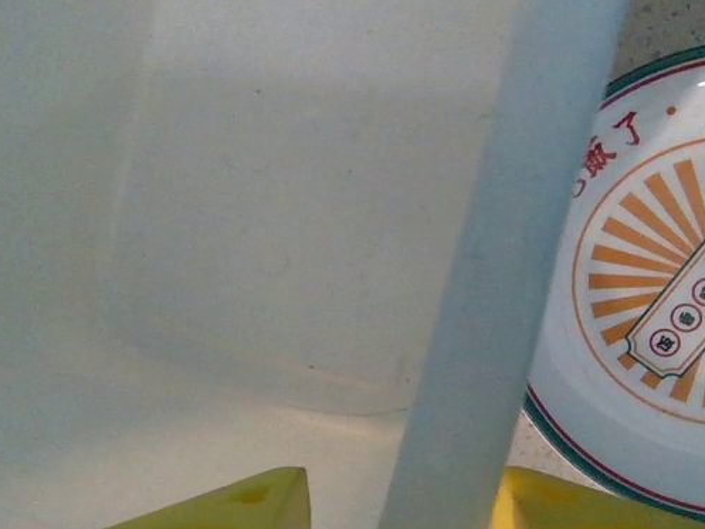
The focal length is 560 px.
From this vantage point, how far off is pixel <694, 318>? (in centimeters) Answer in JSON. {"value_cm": 20.8}
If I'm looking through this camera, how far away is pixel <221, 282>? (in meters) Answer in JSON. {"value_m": 0.271}
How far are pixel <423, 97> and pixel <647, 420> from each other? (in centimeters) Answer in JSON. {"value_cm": 17.0}
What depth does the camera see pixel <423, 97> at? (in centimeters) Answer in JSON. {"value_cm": 25.7}
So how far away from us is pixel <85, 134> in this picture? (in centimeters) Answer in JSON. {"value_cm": 30.3}
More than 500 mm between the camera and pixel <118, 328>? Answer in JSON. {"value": false}
